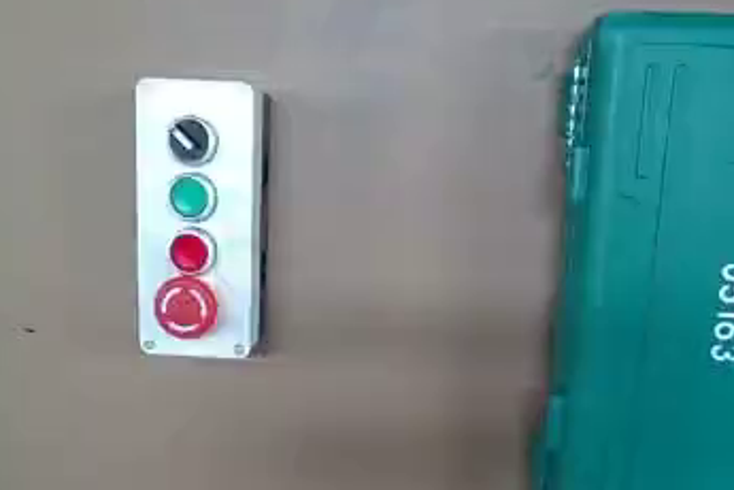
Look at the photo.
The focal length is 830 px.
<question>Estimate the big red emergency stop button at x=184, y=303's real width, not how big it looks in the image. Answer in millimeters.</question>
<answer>Around 37 mm across.</answer>
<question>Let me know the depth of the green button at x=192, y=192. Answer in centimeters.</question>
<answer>Around 49.3 cm.</answer>
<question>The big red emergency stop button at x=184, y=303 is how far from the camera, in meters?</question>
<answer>Looks like 0.498 m.</answer>
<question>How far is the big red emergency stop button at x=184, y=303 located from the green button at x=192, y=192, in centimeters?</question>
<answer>About 6.7 cm apart.</answer>
